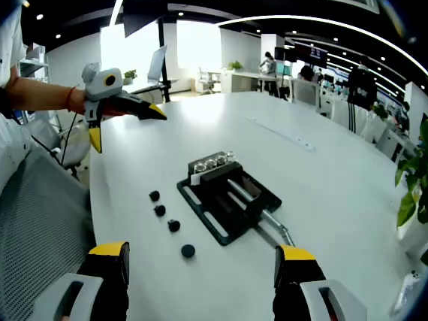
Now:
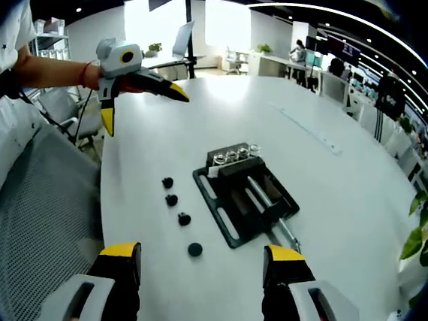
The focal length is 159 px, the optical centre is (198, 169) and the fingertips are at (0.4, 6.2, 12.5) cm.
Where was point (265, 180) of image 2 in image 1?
[244, 181]
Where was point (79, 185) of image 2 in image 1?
[69, 207]
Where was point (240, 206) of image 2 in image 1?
[224, 206]
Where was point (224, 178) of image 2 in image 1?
[205, 184]
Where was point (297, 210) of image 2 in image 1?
[280, 203]
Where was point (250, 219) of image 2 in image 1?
[235, 216]
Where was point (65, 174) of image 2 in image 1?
[57, 195]
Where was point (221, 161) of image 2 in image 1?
[201, 168]
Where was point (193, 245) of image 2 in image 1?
[186, 246]
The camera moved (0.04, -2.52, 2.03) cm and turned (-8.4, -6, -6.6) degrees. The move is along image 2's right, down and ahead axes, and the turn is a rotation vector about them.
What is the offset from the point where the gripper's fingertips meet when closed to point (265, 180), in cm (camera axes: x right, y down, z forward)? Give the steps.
In image 1: (244, 181)
Lens distortion: small
Corrected for the turn = (244, 181) rotated by (8.4, 6, 6.6) degrees = (262, 164)
Shift in y = 164 - 180 = -16 px
Pixels from centre = 164 - 169 = -5 px
Depth = (focal length * move down - pixels from centre * move ahead) / shift = (159 * (-2.52) - (-5) * 2.03) / (-16) = (-400.68 - (-10.15)) / (-16) = -390.53 / (-16) = 24.4 cm
Right of the camera ≈ 10.9 cm
Down from the camera ≈ 1.8 cm
From the fingertips = (right, down, depth) - fingertips = (10.9, 1.8, 24.4) - (0.4, 6.2, 12.5) = (10.5, -4.4, 11.9) cm
Between the fingers? no
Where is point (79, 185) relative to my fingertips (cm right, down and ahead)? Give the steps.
In image 1: (69, 207)
Lens distortion: too large to triangulate
Estimated depth ≈ 23.7 cm
Right of the camera ≈ -22.4 cm
Down from the camera ≈ 2.9 cm
From the fingertips = (right, down, depth) - fingertips = (-22.4, 2.9, 23.7) - (0.4, 6.2, 12.5) = (-22.8, -3.3, 11.2) cm
Between the fingers? no
